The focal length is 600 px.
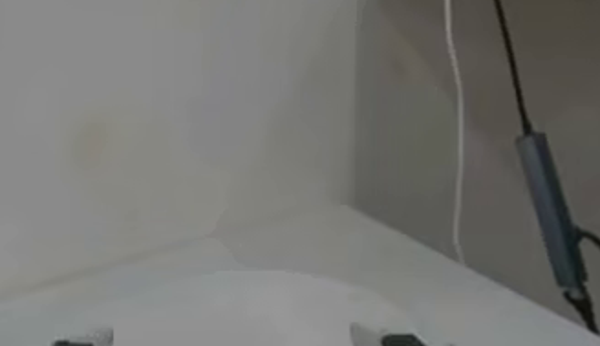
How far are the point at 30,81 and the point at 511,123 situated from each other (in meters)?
0.608

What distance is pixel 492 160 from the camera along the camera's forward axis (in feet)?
2.794

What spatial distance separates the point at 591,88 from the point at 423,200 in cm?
27.6

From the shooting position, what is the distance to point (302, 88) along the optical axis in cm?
73.7

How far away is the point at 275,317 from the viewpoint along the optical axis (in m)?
0.476

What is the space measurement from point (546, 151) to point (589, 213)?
483 millimetres

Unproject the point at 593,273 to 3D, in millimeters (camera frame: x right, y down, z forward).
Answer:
(427, 150, 957)

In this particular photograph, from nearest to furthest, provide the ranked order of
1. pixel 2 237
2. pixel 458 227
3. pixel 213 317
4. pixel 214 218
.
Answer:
pixel 213 317
pixel 2 237
pixel 214 218
pixel 458 227

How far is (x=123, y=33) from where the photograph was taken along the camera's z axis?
2.091 ft

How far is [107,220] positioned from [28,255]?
0.095m

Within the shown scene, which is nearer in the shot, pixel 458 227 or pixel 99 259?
pixel 99 259

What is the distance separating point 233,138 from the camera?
2.333 ft

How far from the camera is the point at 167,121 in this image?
2.211 feet

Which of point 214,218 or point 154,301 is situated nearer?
point 154,301

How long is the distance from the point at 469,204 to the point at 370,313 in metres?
0.454

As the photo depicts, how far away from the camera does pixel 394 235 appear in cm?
63.9

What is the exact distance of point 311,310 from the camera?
1.540 ft

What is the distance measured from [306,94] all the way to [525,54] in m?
0.304

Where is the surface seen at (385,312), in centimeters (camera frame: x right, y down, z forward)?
(5.8, 9.7, 43.0)

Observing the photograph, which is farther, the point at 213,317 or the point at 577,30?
the point at 577,30

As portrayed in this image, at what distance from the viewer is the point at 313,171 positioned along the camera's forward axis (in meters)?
0.763

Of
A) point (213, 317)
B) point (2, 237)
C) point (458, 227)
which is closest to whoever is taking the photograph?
point (213, 317)

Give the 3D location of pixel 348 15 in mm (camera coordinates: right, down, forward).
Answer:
(54, -187, 745)
